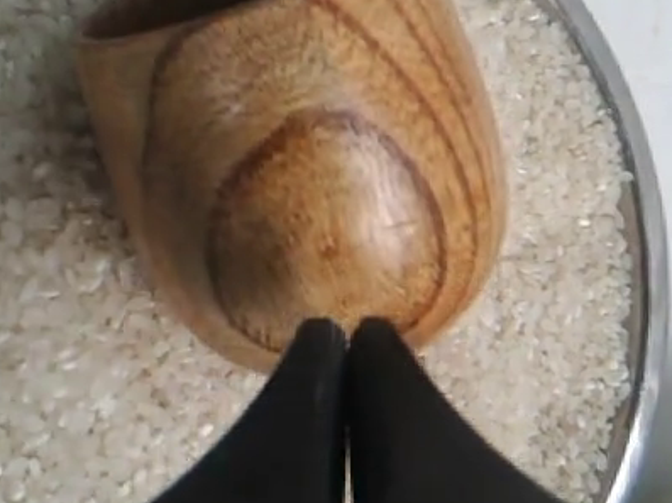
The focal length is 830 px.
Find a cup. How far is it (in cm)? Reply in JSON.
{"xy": [302, 112], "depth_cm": 12.9}
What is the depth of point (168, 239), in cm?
14.3
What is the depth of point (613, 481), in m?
0.220
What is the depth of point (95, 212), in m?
0.170
